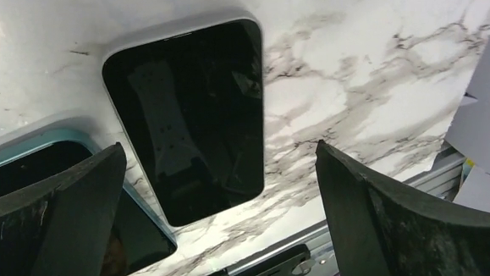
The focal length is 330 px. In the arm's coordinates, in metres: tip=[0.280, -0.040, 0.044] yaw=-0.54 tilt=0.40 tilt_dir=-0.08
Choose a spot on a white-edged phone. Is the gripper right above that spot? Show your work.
White-edged phone: at (184, 118)
Spot straight below the gripper: (201, 113)
Offset right in the picture ≈ -0.009 m
Offset up in the picture ≈ -0.001 m
Picture right, in the arm's axes = (cos(yaw), sin(yaw)) = (cos(-0.54), sin(-0.54)) = (0.858, -0.514)
Picture up, in the arm's axes = (-sin(yaw), cos(yaw)) = (0.514, 0.858)
Move = offset right × picture right + offset up × picture up = -0.009 × (0.858, -0.514) + (-0.001) × (0.514, 0.858) = (-0.008, 0.004) m
New position = tip + move = (0.280, -0.040) + (-0.008, 0.004) = (0.272, -0.036) m
Length of the move = √((-0.008)² + 0.004²) = 0.009 m
Lined up (within 0.02 m)? 0.009 < 0.02, so yes
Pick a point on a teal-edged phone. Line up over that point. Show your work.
Teal-edged phone: at (134, 241)
Spot straight below the gripper: (201, 113)
Offset right in the picture ≈ -0.053 m
Offset up in the picture ≈ -0.095 m
Picture right, in the arm's axes = (cos(yaw), sin(yaw)) = (cos(-0.54), sin(-0.54)) = (0.858, -0.514)
Picture up, in the arm's axes = (-sin(yaw), cos(yaw)) = (0.514, 0.858)
Move = offset right × picture right + offset up × picture up = -0.053 × (0.858, -0.514) + (-0.095) × (0.514, 0.858) = (-0.094, -0.054) m
New position = tip + move = (0.280, -0.040) + (-0.094, -0.054) = (0.186, -0.094) m
Length of the move = √((-0.094)² + (-0.054)²) = 0.108 m
Lined up already (within 0.02 m)? 0.108 ≥ 0.02, so no
